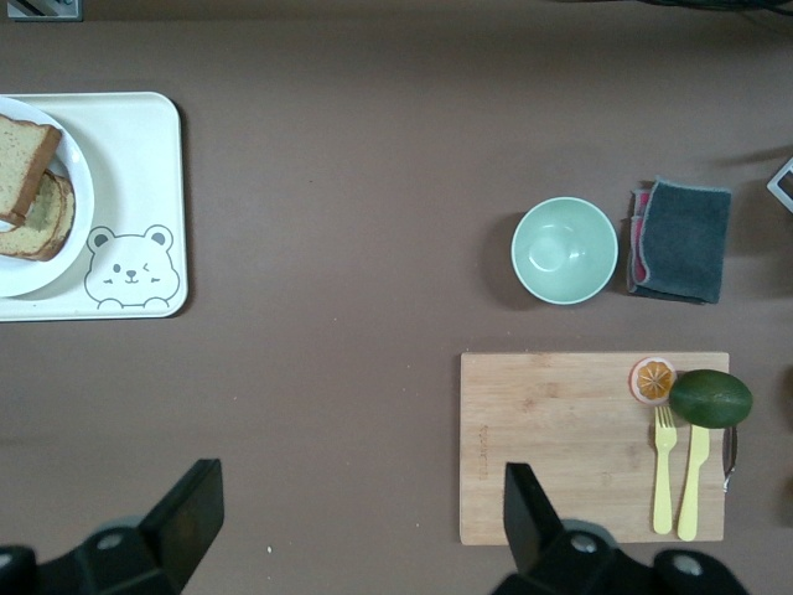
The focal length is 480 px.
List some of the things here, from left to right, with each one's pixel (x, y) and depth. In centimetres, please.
white plate: [17, 277]; 57.4 cm
bread slice: [26, 148]; 51.7 cm
bread slice: [48, 223]; 54.1 cm
white tray: [131, 264]; 57.8 cm
mint green bowl: [565, 249]; 57.1 cm
wooden cutting board: [575, 418]; 58.2 cm
orange slice: [652, 379]; 57.6 cm
yellow fork: [665, 431]; 57.6 cm
folded cloth: [678, 233]; 56.8 cm
yellow knife: [699, 450]; 58.3 cm
green avocado: [705, 398]; 52.6 cm

